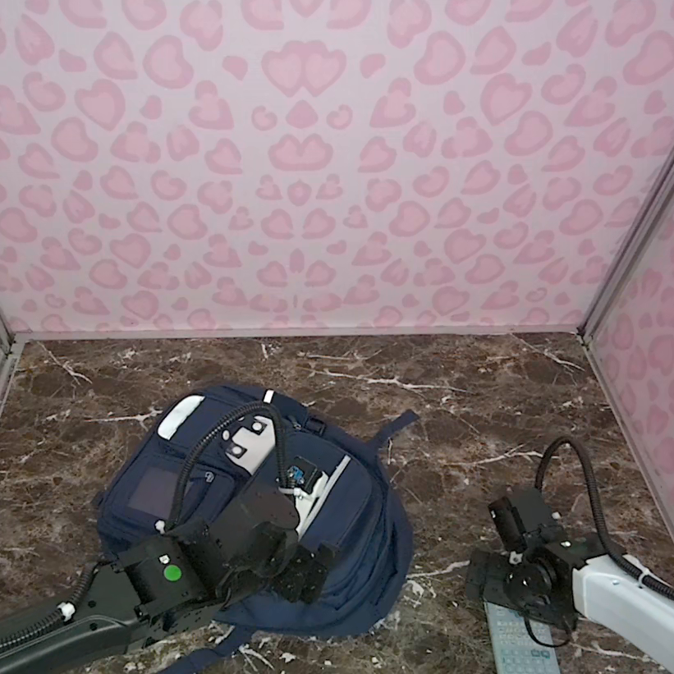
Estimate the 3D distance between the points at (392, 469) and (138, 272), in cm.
58.8
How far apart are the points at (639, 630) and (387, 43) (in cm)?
78.8
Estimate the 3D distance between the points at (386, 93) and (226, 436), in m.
0.567
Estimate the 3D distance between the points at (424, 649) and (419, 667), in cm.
2.7
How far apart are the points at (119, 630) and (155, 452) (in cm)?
48.0
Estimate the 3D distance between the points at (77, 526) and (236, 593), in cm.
47.1
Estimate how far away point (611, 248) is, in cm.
112.6
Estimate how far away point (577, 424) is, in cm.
108.7
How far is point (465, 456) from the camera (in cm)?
104.8
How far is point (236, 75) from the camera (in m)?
0.901
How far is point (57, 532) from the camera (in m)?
0.963
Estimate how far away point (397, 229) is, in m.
1.091
